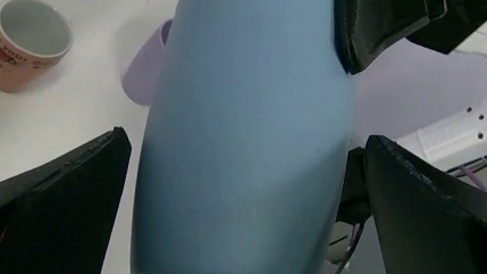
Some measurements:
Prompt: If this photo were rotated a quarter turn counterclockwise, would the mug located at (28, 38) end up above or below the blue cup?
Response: below

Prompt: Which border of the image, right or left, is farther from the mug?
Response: right

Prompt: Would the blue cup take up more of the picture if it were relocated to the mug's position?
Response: no

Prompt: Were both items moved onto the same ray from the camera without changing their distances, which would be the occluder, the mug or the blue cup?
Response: the blue cup

